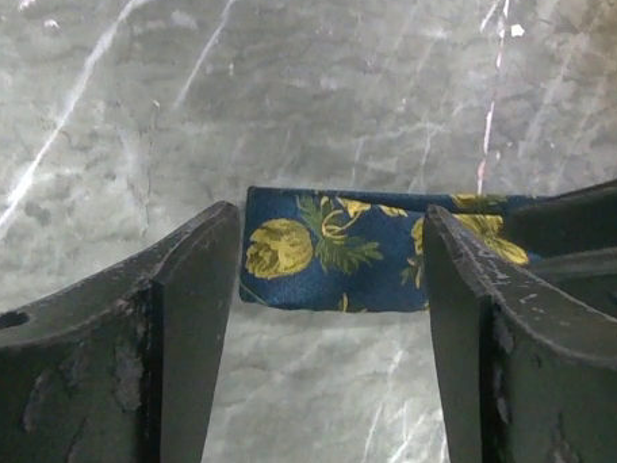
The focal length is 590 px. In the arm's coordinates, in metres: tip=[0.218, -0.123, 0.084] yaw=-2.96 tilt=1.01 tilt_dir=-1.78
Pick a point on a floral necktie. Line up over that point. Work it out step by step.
Floral necktie: at (332, 243)
Spot straight below the gripper: (261, 200)
Error right in the picture ≈ 0.020 m
Error up in the picture ≈ -0.014 m
Picture right, in the arm's axes = (cos(yaw), sin(yaw)) = (cos(-2.96), sin(-2.96)) = (-0.984, -0.181)
Picture up, in the arm's axes = (-sin(yaw), cos(yaw)) = (0.181, -0.984)
Move = error right × picture right + error up × picture up = 0.020 × (-0.984, -0.181) + (-0.014) × (0.181, -0.984) = (-0.022, 0.010) m
New position = tip + move = (0.218, -0.123) + (-0.022, 0.010) = (0.196, -0.113) m
Length of the move = √((-0.022)² + 0.010²) = 0.024 m
Lined up before the move (within 0.02 m)? 0.024 ≥ 0.02, so no
